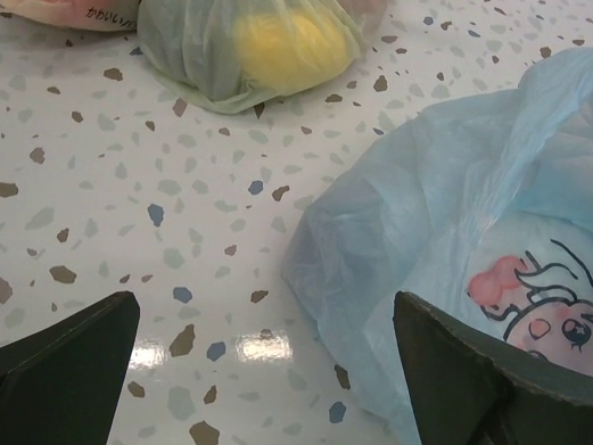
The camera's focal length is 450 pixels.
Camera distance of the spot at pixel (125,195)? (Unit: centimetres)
37.0 centimetres
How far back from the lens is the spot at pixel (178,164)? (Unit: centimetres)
39.1 centimetres
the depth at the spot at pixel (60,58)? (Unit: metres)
0.420 metres
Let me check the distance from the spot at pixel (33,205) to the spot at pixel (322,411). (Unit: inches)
11.0 inches
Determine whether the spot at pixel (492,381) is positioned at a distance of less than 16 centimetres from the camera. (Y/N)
Y
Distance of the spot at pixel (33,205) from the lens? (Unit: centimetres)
35.3 centimetres
